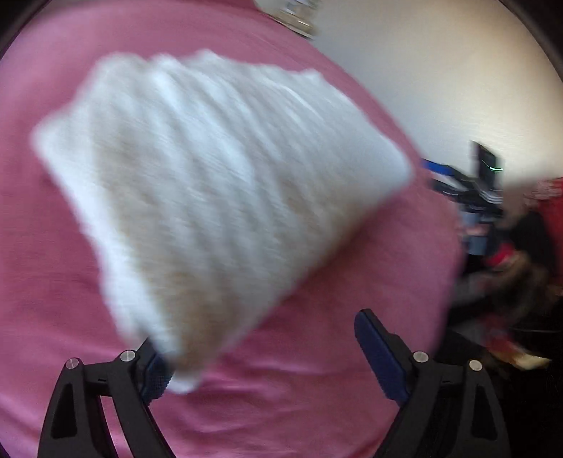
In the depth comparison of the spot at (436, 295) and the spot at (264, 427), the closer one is the spot at (264, 427).
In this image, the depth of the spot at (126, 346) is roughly 89 millimetres.
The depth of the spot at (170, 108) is 137 millimetres.
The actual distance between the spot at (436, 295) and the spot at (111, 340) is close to 425 millimetres.
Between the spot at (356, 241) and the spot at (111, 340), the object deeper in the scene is the spot at (356, 241).
